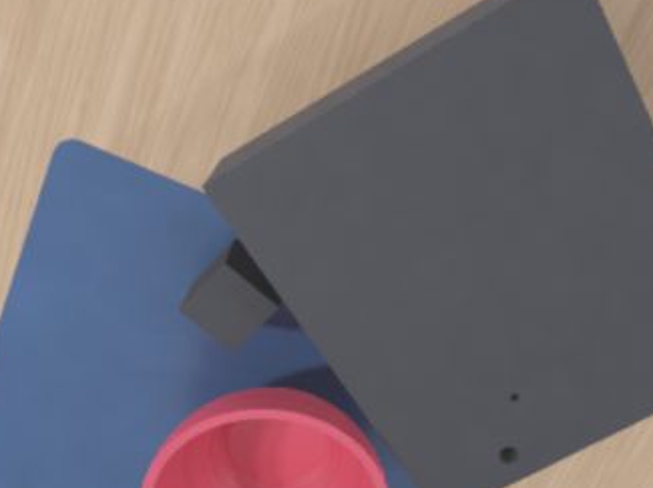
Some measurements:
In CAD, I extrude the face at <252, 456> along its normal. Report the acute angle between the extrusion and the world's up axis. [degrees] 0
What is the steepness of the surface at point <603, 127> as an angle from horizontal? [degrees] 0
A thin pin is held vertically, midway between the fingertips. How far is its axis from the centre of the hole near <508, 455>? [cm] 15
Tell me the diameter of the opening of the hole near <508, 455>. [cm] 1
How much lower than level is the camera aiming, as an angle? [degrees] 69
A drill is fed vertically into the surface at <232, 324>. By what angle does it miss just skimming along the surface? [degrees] 90
